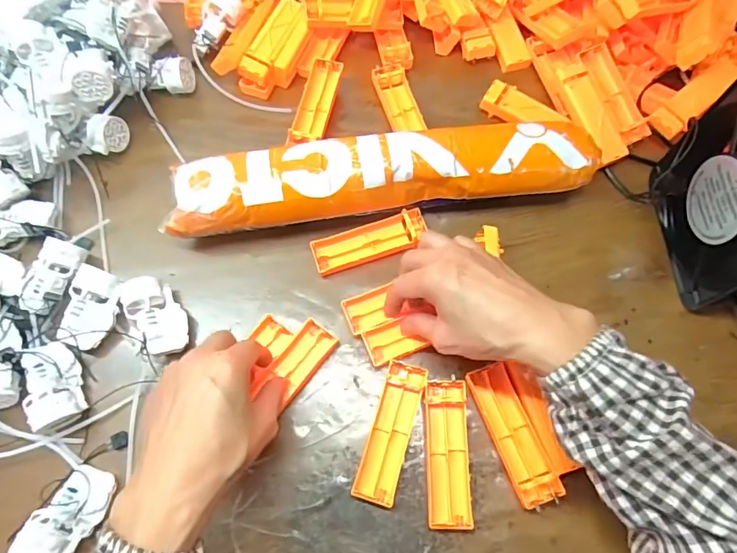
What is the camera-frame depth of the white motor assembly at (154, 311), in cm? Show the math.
Opposite edges: (154, 277), (154, 355)
Physical size parallel to the image plane ≈ 6.9 cm
Apparent size = 355 − 277 = 78 px
Focal length ≈ 470 px
Depth = focal length × physical size / apparent size = 470 × 6.9 / 78 = 41.6 cm
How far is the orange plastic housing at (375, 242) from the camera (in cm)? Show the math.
Opposite edges: (314, 261), (425, 222)
Physical size parallel to the image plane ≈ 11.2 cm
Apparent size = √((425 − 314)² + (261 − 222)²) = 118 px
Depth = focal length × physical size / apparent size = 470 × 11.2 / 118 = 44.6 cm
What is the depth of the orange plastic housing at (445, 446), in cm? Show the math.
Opposite edges: (445, 380), (452, 530)
Physical size parallel to the image plane ≈ 12.2 cm
Apparent size = √((452 − 445)² + (530 − 380)²) = 150 px
Depth = focal length × physical size / apparent size = 470 × 12.2 / 150 = 38.2 cm
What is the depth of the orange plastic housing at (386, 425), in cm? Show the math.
Opposite edges: (411, 365), (369, 502)
Physical size parallel to the image plane ≈ 11.8 cm
Apparent size = √((411 − 369)² + (502 − 365)²) = 143 px
Depth = focal length × physical size / apparent size = 470 × 11.8 / 143 = 38.8 cm
